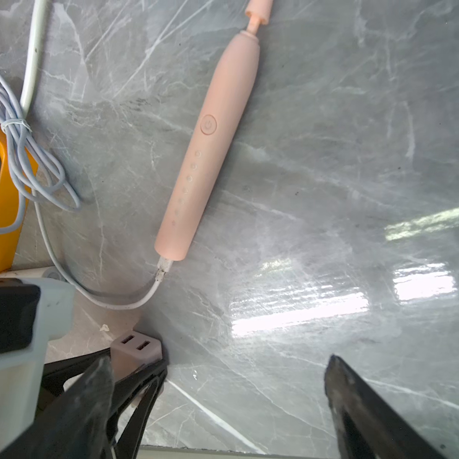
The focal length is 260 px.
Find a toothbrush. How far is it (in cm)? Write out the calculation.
Pixel: (231, 87)
Endpoints: (197, 121), (233, 134)
Apparent span = sqrt((233 - 197)**2 + (134 - 121)**2) = 38 px
True span ~ 2.3 cm
Distance = focal length * true span / apparent span = 260 * 2.3 / 38 = 15.7 cm
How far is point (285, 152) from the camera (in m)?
0.159
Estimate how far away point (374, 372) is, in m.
0.161
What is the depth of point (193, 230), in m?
0.182
